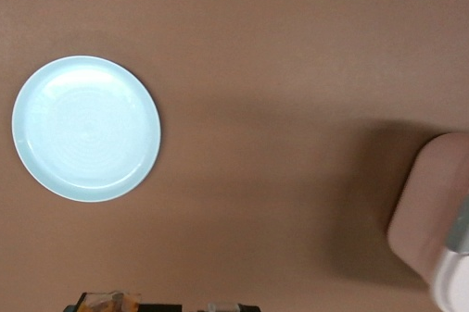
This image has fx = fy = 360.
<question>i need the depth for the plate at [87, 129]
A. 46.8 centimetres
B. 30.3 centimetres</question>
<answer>A</answer>
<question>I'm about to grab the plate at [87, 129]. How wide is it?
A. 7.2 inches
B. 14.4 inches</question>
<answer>A</answer>
